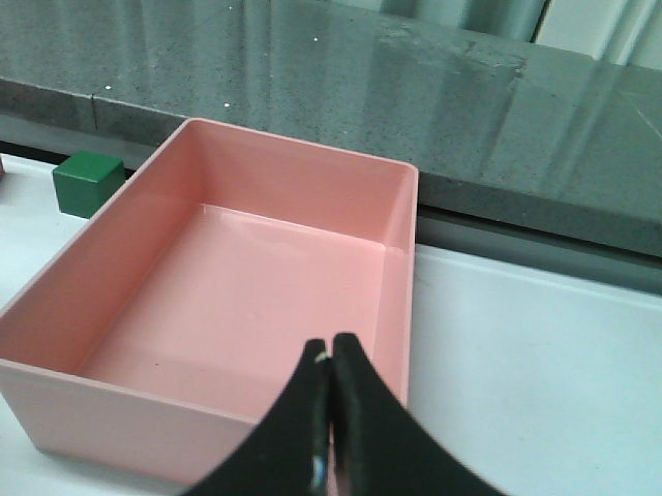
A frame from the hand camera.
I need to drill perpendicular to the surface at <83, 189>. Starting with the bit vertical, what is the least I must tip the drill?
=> about 90 degrees
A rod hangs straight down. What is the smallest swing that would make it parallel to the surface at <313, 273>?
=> about 89 degrees
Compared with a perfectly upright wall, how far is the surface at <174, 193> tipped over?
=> about 4 degrees
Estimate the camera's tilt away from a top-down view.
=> about 52 degrees
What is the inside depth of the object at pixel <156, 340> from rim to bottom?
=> about 9.5 cm
